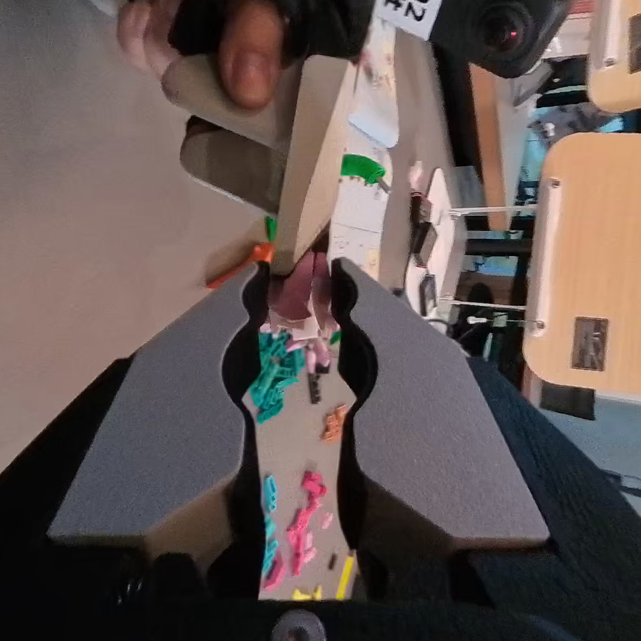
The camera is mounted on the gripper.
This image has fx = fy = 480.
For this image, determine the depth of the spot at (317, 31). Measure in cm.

14 cm.

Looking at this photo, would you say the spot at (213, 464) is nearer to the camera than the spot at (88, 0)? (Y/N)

Y.

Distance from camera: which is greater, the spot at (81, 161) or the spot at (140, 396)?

The spot at (81, 161).

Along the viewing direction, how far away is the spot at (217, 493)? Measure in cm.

7 cm.

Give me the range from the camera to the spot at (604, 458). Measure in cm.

375 cm.

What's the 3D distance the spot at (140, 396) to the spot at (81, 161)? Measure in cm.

18 cm.

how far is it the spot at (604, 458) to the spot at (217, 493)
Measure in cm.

436 cm.

